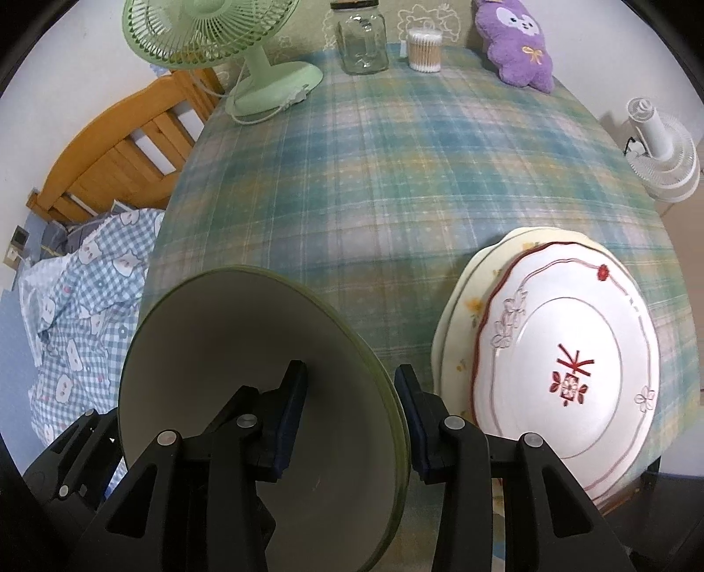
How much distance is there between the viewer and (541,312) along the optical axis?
14.8 centimetres

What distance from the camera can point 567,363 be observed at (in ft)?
0.45

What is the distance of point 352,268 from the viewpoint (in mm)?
209

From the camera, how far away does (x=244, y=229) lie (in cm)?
24.0

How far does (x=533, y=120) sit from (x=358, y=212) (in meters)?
0.30

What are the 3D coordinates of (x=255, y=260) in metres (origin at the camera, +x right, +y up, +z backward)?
(-0.083, 0.036, -0.226)

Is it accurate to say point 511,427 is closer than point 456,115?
Yes

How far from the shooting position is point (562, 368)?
0.449 ft

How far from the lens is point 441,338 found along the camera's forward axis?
0.15m

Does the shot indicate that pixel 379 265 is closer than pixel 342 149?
Yes

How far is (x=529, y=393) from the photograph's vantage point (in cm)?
13.7

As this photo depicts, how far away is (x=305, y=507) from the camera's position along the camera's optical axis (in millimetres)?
102

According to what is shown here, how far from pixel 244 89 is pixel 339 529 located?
1.745ft

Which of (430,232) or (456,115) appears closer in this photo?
(430,232)

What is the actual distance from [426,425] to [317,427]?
2.31 inches

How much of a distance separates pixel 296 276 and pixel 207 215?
140mm

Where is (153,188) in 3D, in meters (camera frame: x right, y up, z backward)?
(-0.593, 0.339, -0.607)

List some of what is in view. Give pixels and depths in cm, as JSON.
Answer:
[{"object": "cream flowered plate", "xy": [466, 299], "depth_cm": 14.7}, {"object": "red motif", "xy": [569, 378], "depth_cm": 13.3}]
